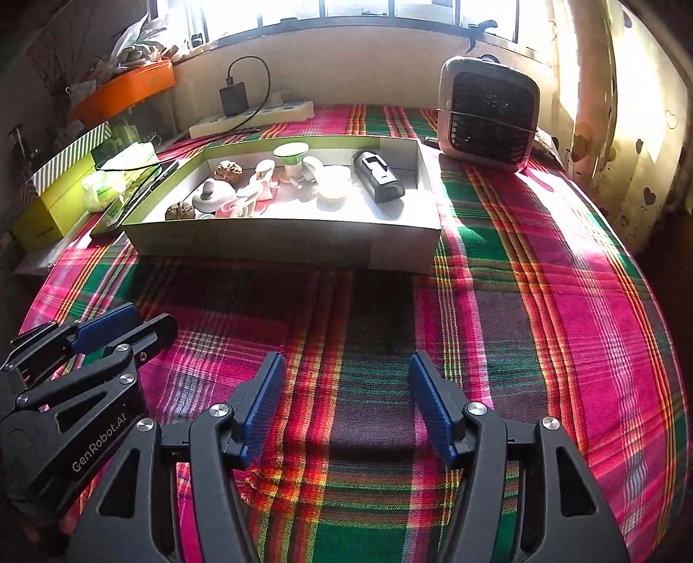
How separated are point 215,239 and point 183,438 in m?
0.132

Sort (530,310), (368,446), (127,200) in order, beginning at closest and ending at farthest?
(368,446) → (530,310) → (127,200)

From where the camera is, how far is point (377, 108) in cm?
45.3

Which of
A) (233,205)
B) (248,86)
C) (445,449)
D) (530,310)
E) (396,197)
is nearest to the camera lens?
(445,449)

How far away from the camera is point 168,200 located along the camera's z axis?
213mm

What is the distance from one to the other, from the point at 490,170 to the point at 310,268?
254 millimetres

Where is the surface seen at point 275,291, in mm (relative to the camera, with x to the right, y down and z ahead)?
(-42, 1, 158)

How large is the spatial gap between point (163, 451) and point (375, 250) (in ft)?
0.455

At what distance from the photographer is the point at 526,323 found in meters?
0.135

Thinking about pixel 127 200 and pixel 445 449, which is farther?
pixel 127 200

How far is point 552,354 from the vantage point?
12.0 cm

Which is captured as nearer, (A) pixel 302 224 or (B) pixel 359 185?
(A) pixel 302 224

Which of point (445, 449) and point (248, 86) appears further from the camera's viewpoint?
point (248, 86)

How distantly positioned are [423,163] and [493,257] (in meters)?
0.093

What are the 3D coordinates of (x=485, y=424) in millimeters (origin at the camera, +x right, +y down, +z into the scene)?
(43, 41, 65)

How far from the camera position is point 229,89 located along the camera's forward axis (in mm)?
363

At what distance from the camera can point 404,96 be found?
453 mm

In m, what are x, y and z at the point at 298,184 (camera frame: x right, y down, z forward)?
(-0.043, -0.098, 0.231)

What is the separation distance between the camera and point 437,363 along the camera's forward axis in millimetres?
126

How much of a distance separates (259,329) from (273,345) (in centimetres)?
1.4

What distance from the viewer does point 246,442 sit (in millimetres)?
64

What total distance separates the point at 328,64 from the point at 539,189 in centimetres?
47.5

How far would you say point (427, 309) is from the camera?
14.6 cm
